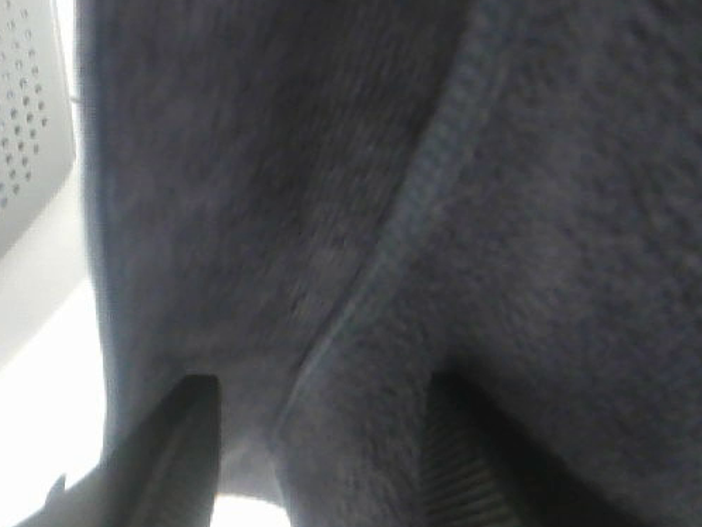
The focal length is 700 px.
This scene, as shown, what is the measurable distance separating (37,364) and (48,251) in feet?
0.241

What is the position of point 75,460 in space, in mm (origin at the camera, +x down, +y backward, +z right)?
(86, -309, -121)

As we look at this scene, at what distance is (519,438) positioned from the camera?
0.314 feet

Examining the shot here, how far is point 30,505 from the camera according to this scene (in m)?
0.293

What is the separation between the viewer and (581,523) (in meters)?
0.076

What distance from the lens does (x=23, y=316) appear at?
35.3 centimetres

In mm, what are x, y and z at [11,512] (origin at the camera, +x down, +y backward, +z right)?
(102, -290, -139)

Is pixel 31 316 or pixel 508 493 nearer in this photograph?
pixel 508 493

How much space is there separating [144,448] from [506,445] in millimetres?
46

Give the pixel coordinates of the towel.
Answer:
[463, 182]

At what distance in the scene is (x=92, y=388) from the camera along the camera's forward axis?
33.2 cm

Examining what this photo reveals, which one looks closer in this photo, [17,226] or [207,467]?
[207,467]

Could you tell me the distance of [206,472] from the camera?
0.106 metres

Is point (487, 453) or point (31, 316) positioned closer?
point (487, 453)

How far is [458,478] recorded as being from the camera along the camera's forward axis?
0.329ft

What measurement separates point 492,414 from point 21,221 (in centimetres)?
34.3

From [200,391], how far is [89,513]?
0.110 ft

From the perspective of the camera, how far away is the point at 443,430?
0.352 feet
